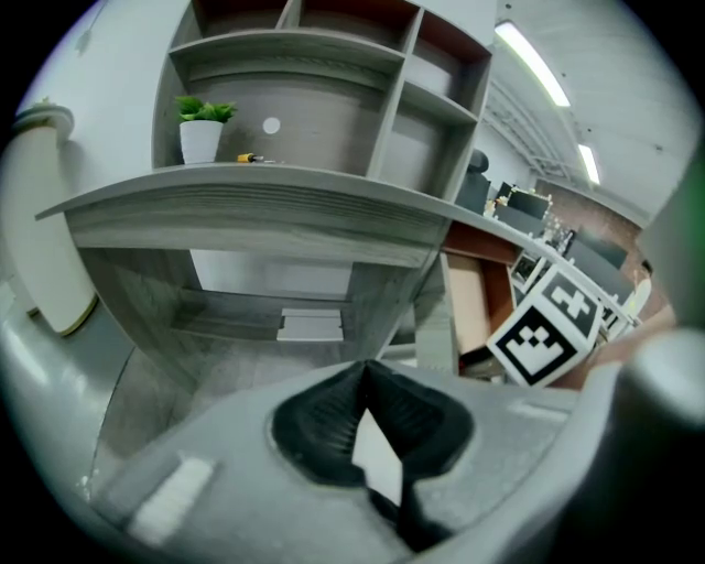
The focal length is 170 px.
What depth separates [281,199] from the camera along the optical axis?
0.120 meters

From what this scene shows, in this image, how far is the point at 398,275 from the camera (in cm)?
28.2

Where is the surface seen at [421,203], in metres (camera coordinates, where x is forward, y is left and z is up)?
(0.112, -0.047, 0.057)

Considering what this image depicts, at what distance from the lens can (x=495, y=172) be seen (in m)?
2.678

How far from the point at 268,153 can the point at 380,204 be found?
18.10 inches

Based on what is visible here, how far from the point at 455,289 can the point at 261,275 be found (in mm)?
610

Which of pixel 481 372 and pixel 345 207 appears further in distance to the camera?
pixel 481 372

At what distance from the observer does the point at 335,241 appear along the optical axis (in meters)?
0.161

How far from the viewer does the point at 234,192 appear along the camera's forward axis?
10.2 centimetres

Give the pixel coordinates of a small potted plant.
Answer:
[203,128]

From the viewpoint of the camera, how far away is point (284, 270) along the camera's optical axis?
1.888ft

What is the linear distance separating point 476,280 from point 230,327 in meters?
0.650

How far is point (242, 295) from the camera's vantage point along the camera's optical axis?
483 millimetres

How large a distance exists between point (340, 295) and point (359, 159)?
501 millimetres

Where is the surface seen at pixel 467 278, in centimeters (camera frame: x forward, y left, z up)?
(28.4, -20.9, 0.3)

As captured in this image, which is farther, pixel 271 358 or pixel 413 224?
pixel 271 358

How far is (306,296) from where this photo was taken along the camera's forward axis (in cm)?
64.7

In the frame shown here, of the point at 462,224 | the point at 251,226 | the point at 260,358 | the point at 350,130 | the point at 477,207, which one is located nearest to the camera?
the point at 251,226
